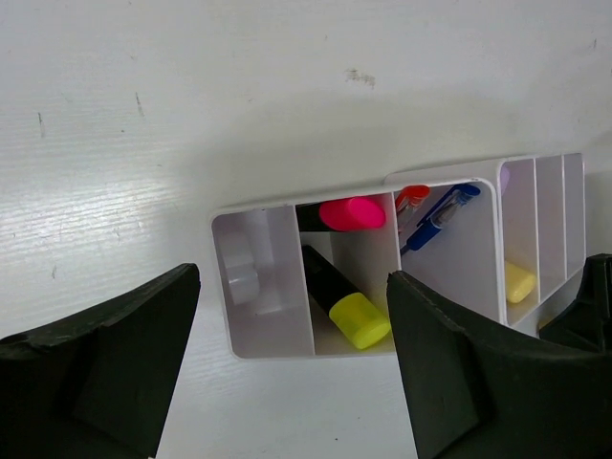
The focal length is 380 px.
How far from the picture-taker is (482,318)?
0.305ft

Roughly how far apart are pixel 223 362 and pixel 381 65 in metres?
0.278

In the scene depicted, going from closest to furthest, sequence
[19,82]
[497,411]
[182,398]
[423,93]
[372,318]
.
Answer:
1. [497,411]
2. [372,318]
3. [19,82]
4. [182,398]
5. [423,93]

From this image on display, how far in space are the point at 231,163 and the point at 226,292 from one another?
10.5cm

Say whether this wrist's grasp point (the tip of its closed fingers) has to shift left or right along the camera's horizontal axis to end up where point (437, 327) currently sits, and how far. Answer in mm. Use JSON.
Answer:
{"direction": "right", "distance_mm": 38}

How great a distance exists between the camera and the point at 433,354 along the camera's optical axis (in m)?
0.094

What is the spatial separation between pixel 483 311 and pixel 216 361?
0.663ft

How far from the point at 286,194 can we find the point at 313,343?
0.126 m

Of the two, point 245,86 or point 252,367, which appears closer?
point 245,86

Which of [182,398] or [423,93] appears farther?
[423,93]

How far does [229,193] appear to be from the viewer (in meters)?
0.290

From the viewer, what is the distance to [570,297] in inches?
15.71

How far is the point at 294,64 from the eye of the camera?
0.964 feet

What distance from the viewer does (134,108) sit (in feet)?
0.873

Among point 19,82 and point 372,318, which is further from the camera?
point 19,82

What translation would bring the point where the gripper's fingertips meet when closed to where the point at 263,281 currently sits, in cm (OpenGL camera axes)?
(-2.8, -2.2, -15.1)

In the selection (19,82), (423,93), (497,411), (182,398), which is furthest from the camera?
(423,93)

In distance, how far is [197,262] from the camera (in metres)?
0.288

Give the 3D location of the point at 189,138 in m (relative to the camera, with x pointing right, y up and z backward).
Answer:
(-0.086, 0.070, -0.278)

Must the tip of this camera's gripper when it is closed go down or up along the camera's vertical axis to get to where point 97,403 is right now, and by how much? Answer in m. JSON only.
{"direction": "down", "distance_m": 0.020}

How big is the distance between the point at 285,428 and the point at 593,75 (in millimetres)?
455

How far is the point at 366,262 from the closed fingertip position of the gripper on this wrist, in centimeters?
10.7

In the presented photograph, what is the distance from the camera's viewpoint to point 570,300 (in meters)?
0.400

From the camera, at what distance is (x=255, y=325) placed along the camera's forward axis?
28.2 cm

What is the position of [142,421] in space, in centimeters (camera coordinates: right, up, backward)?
(-4.4, -5.1, -10.0)

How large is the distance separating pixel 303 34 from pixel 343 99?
0.059 meters

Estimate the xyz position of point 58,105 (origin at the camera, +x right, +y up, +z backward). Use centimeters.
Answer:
(-16.8, 8.7, -25.3)
